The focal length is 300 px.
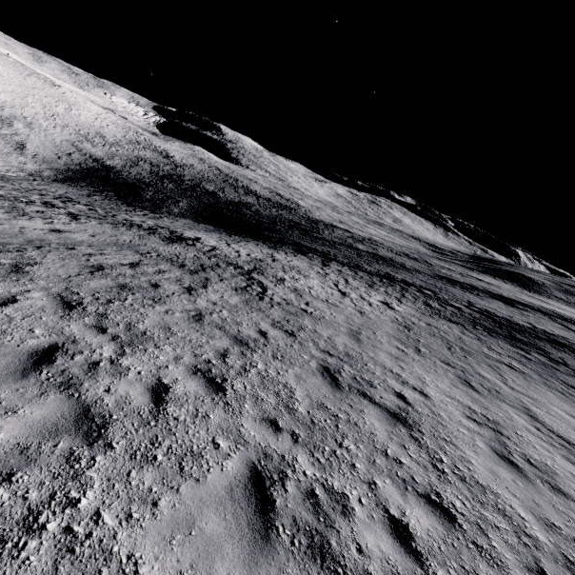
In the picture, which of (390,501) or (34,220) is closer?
(390,501)

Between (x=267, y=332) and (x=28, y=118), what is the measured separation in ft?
304

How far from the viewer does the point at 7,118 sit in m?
65.4

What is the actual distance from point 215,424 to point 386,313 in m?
14.1

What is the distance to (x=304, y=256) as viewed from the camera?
108ft

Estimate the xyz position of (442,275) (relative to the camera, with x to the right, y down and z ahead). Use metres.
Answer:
(23.52, -1.74, 45.84)

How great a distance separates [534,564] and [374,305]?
14758mm

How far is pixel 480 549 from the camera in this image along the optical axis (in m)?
4.06

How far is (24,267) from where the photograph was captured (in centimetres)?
847

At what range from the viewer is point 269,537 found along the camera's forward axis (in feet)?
11.0

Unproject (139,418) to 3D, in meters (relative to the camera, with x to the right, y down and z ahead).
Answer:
(-2.15, 1.91, 4.45)

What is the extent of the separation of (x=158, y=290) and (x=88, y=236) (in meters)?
7.46

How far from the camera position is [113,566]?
271 centimetres

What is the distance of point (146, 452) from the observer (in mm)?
3931

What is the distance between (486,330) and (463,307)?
19.7ft

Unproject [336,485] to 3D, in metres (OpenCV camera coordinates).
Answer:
(0.71, 2.86, 4.35)

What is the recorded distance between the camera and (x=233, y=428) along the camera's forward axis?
4.82 meters

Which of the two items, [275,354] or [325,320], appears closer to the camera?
[275,354]

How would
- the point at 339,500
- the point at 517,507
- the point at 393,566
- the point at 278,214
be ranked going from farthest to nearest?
the point at 278,214 → the point at 517,507 → the point at 339,500 → the point at 393,566

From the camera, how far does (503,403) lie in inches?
379

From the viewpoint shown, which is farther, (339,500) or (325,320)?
(325,320)

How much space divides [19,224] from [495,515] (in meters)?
17.8

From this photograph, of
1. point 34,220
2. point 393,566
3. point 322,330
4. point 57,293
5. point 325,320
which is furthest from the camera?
point 34,220
